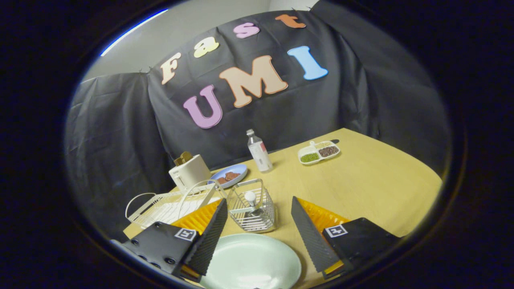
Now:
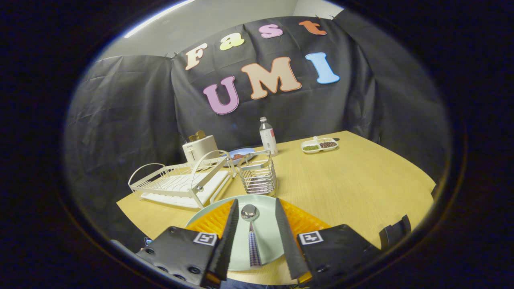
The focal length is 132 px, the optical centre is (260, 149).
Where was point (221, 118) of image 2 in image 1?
[207, 132]
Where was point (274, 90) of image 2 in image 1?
[258, 95]
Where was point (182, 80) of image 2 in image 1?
[161, 95]
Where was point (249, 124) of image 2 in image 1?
[238, 134]
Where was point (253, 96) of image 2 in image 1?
[236, 104]
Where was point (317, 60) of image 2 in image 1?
[300, 55]
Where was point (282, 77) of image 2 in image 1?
[265, 79]
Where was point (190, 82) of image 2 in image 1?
[169, 97]
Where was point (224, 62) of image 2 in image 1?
[200, 70]
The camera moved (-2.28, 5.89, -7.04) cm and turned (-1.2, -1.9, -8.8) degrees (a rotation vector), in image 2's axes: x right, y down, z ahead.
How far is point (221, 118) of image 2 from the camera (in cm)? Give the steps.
Same point in image 1: (207, 132)
Lens distortion: too large to triangulate
Depth by eye ≈ 94.7 cm
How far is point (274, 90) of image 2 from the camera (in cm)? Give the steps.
Same point in image 1: (258, 95)
Lens distortion: too large to triangulate
Depth by eye ≈ 78.5 cm
